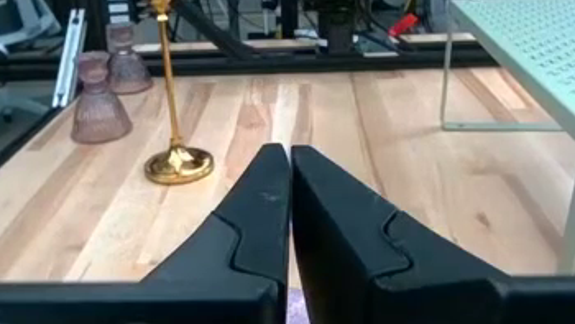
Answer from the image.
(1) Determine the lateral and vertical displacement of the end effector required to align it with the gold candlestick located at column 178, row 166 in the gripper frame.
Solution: left: 7.6 centimetres, down: 19.3 centimetres
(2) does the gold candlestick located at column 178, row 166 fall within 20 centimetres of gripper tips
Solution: no
